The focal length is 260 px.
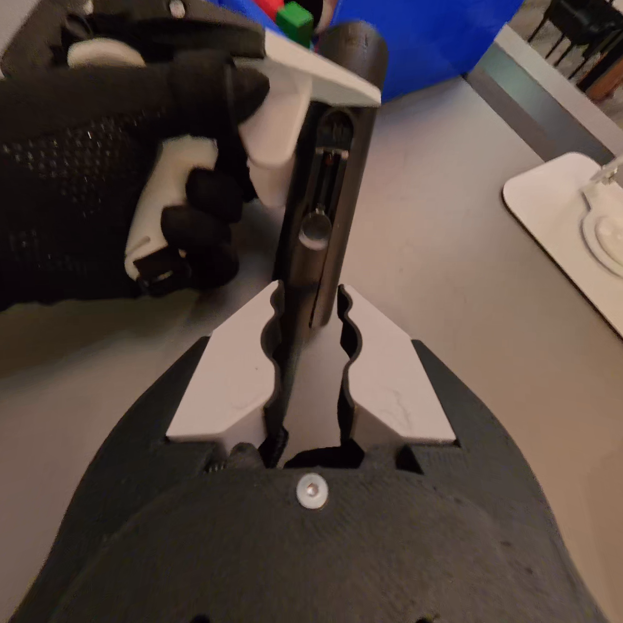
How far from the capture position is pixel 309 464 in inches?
6.29

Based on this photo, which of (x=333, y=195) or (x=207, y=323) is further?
(x=207, y=323)

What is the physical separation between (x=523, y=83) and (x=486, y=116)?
115mm

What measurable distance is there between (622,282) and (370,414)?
0.344 meters

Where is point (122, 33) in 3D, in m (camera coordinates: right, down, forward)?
(-0.083, -0.123, 0.116)

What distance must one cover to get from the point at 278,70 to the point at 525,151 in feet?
1.082

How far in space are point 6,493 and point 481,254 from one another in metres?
0.360

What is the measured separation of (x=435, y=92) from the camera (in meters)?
0.316

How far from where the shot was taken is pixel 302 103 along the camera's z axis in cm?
13.1

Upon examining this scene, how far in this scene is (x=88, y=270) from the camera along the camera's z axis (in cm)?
12.2

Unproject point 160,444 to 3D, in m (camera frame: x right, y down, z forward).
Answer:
(-0.035, 0.031, 0.061)

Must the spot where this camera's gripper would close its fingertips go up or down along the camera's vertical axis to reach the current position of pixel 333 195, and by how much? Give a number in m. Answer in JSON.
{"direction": "up", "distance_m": 0.052}

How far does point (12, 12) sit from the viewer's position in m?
0.242

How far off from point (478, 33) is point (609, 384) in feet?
1.215

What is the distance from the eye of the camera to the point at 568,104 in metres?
0.358

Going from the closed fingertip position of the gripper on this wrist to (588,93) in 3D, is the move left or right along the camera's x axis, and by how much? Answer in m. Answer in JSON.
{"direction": "right", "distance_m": 1.852}

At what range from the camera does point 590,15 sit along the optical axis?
122.0cm

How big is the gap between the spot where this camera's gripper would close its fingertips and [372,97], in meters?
0.105

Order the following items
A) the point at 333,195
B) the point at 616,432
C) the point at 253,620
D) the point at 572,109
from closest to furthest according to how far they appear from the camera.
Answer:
the point at 253,620 → the point at 333,195 → the point at 616,432 → the point at 572,109

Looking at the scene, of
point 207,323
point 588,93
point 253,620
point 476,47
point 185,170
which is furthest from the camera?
point 588,93

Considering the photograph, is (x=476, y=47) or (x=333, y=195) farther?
(x=476, y=47)

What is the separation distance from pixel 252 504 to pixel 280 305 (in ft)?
0.275

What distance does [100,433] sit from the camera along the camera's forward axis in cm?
14.7

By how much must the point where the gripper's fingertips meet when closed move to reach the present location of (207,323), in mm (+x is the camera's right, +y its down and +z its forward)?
(-71, 23, 26)

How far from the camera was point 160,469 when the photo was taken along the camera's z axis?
0.056 meters

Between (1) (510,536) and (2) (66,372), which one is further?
(2) (66,372)

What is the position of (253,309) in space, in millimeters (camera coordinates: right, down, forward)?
(-24, -1, 109)
